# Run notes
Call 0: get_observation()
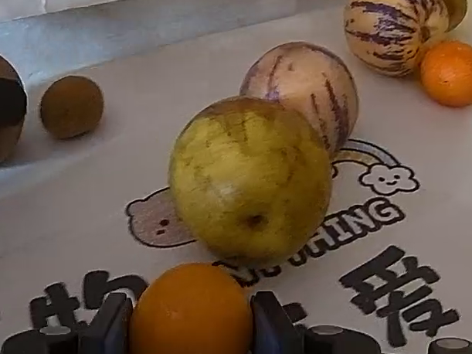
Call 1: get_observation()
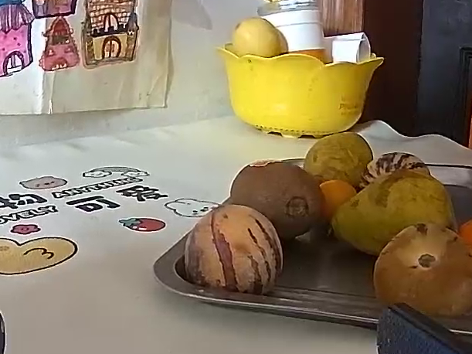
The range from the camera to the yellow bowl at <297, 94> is 65.4cm.
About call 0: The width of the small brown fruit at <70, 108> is 3.0cm.
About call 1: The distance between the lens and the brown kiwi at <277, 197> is 34.6cm.
